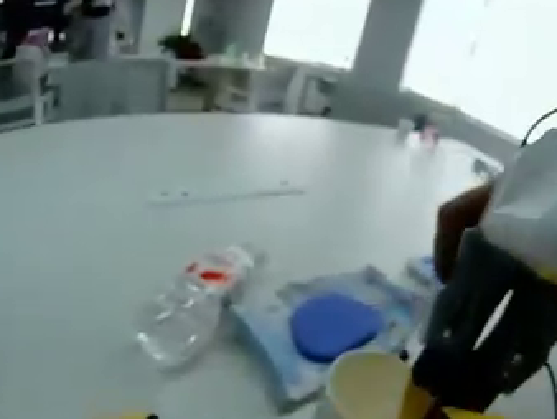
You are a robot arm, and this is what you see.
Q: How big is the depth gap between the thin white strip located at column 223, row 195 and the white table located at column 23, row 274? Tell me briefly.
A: 25.9 centimetres more distance.
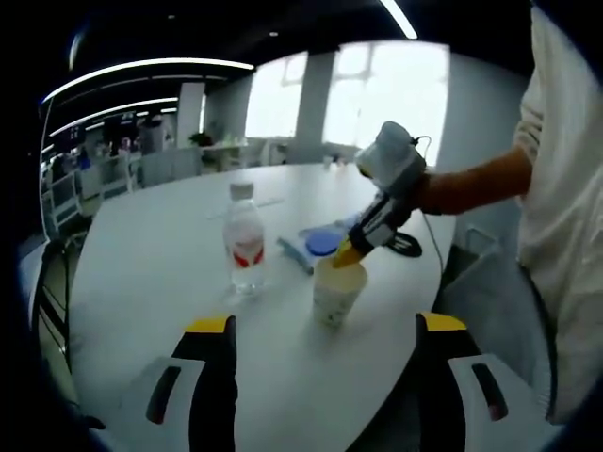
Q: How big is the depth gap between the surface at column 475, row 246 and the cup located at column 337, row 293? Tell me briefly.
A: 107.1 centimetres more distance.
